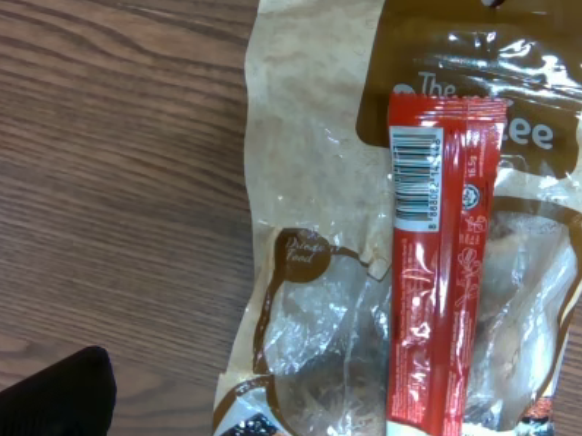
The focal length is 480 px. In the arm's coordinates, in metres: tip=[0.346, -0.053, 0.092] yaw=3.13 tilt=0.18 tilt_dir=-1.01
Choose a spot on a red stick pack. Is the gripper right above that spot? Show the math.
Red stick pack: pixel (435, 278)
Going straight down, the gripper lands at: (373, 242)
Offset right in the picture ~ 0.021 m
Offset up in the picture ~ -0.008 m
Picture right, in the arm's axes = (cos(yaw), sin(yaw)) = (cos(3.13), sin(3.13)) = (-1.000, 0.012)
Picture up, in the arm's axes = (-sin(yaw), cos(yaw)) = (-0.012, -1.000)
Move = offset right * picture right + offset up * picture up = 0.021 * (-1.000, 0.012) + (-0.008) * (-0.012, -1.000) = (-0.021, 0.008) m
New position = tip + move = (0.346, -0.053) + (-0.021, 0.008) = (0.325, -0.045) m
Distance to move = sqrt((-0.021)**2 + 0.008**2) = 0.022 m
Lined up (within 0.02 m)? 0.022 >= 0.02, so no
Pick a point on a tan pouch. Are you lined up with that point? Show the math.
Tan pouch: pixel (326, 117)
Going straight down, the gripper lands at: (373, 242)
Offset right in the picture ~ -0.016 m
Offset up in the picture ~ 0.042 m
Picture right, in the arm's axes = (cos(yaw), sin(yaw)) = (cos(3.13), sin(3.13)) = (-1.000, 0.012)
Picture up, in the arm's axes = (-sin(yaw), cos(yaw)) = (-0.012, -1.000)
Move = offset right * picture right + offset up * picture up = -0.016 * (-1.000, 0.012) + 0.042 * (-0.012, -1.000) = (0.015, -0.042) m
New position = tip + move = (0.346, -0.053) + (0.015, -0.042) = (0.361, -0.095) m
Distance to move = sqrt(0.015**2 + (-0.042)**2) = 0.045 m
Lined up (within 0.02 m)? 0.045 >= 0.02, so no
